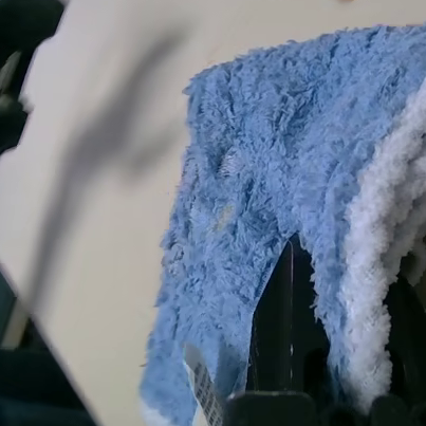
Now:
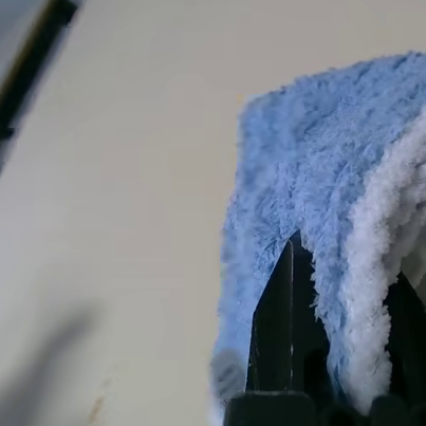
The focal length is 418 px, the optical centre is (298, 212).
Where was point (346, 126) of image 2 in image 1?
moved
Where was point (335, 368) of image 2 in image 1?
moved
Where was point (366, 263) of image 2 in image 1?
moved
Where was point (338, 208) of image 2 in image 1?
moved
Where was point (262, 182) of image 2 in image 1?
moved
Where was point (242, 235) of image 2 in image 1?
moved
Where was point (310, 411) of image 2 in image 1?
on the gripper
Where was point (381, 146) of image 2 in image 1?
moved
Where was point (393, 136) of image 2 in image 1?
moved
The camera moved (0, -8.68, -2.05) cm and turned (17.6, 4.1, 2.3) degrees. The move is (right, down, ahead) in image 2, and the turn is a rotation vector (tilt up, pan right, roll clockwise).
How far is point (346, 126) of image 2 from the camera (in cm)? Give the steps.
In image 1: it moved, so can't triangulate
Depth: about 10.5 cm
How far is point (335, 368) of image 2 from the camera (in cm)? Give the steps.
In image 1: it moved, so can't triangulate
Depth: about 7.5 cm
